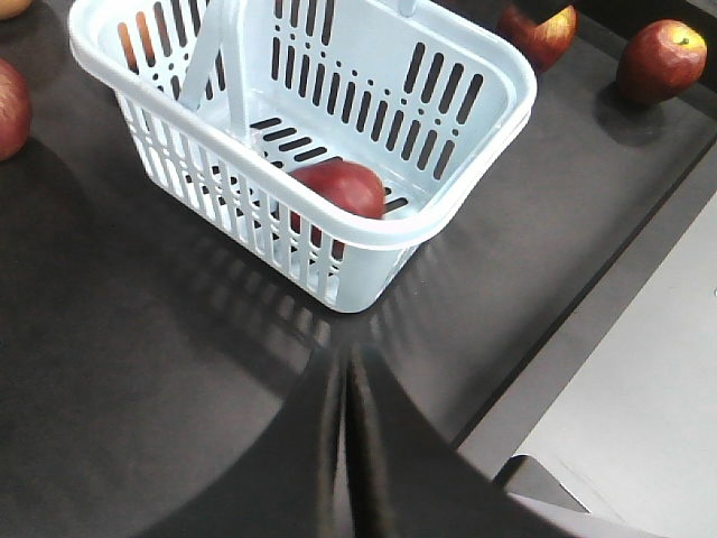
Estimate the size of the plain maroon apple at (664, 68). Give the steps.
Real span ≈ 7.2 cm
Edge pixels: (633, 37), (685, 89)
Span in pixels = √((685 - 633)² + (89 - 37)²) = 74 px
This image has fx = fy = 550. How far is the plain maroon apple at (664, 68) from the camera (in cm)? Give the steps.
Distance = focal length · real span / span in pixels = 550 · 7.2 / 74 = 53.5 cm
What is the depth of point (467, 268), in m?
0.46
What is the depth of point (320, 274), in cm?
38.0
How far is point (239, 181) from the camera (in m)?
0.34
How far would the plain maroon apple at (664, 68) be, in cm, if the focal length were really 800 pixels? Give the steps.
Distance = focal length · real span / span in pixels = 800 · 7.2 / 74 = 77.8 cm
